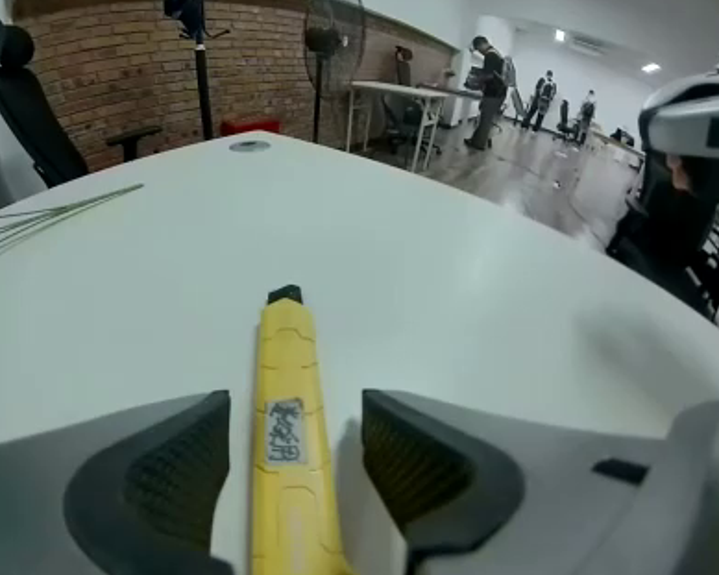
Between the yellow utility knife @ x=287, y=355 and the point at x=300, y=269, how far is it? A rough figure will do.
0.09 metres
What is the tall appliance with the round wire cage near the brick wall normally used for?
It is a fan, normally used to move air and keep people cool.
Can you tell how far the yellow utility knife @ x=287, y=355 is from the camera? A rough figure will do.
0.11 metres
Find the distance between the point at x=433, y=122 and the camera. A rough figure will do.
2.40 metres
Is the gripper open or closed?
Open
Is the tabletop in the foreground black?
No, the tabletop is white.
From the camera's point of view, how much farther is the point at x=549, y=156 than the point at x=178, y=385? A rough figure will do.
4.45 metres
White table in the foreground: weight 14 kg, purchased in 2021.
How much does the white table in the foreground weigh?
14 kg
